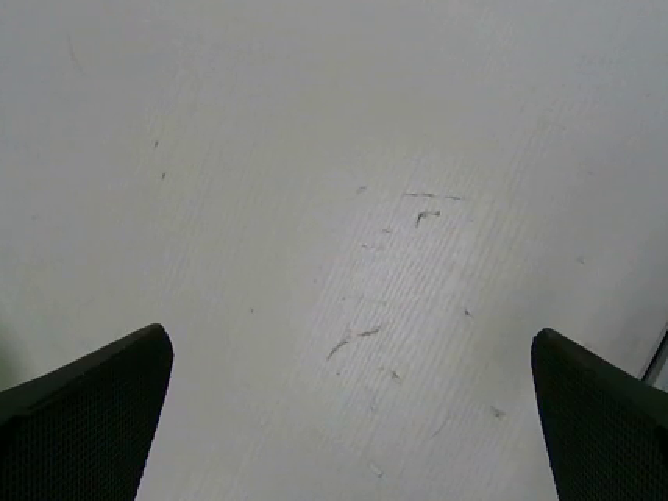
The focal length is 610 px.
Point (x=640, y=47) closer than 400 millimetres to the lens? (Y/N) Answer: Y.
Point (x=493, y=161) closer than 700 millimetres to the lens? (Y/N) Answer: Y.
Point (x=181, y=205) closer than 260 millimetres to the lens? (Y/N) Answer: N.
